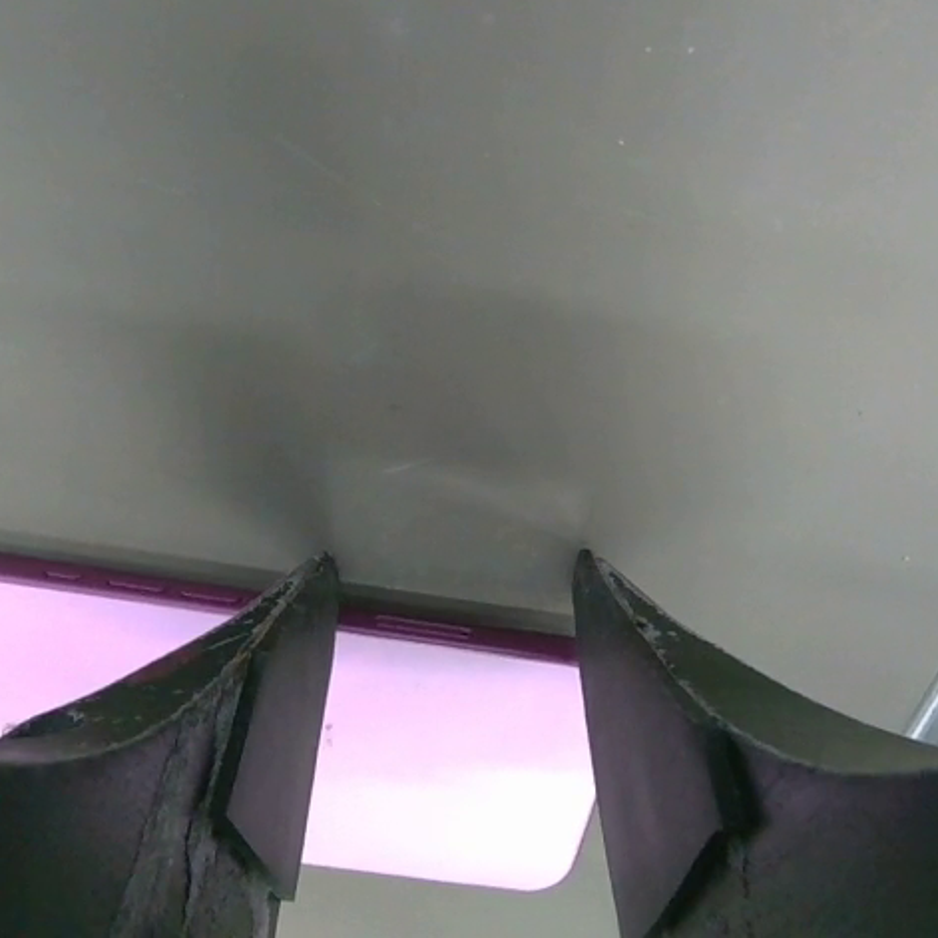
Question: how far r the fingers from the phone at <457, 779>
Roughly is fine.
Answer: 5 cm.

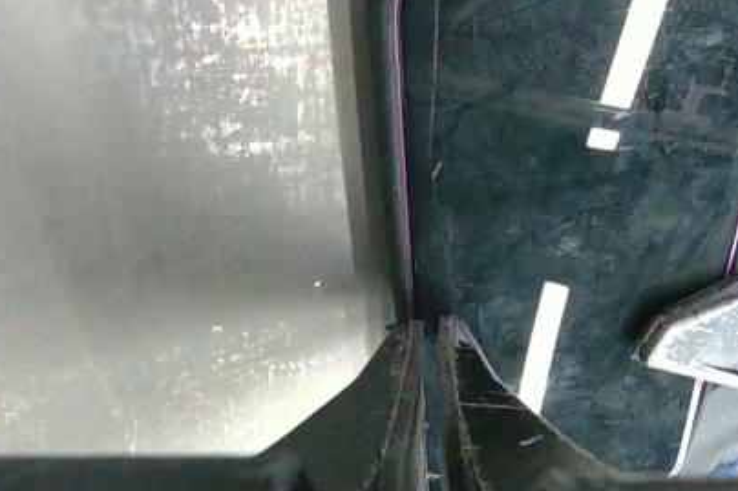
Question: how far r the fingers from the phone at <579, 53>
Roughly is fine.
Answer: 6 cm.

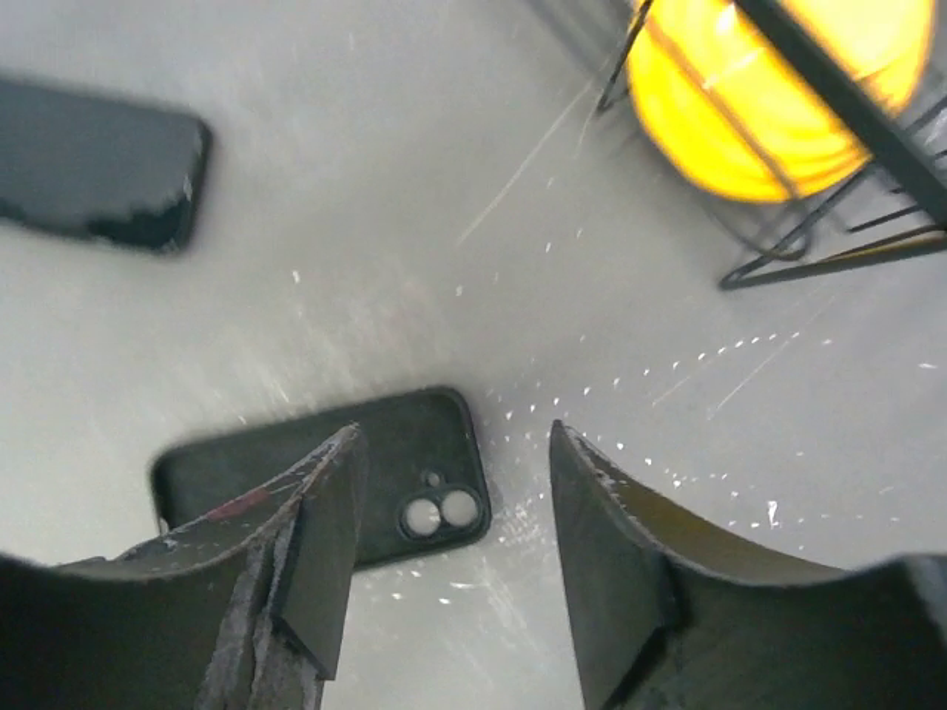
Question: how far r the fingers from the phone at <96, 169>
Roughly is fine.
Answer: 24 cm.

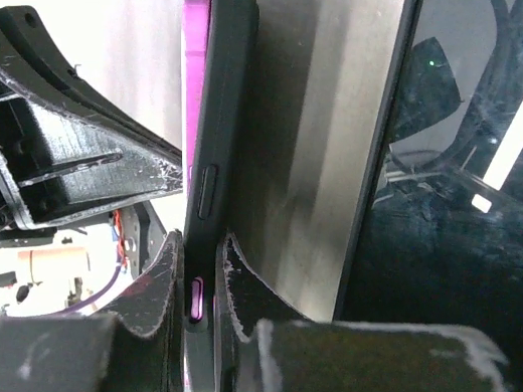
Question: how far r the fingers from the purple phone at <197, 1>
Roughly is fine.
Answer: 8 cm.

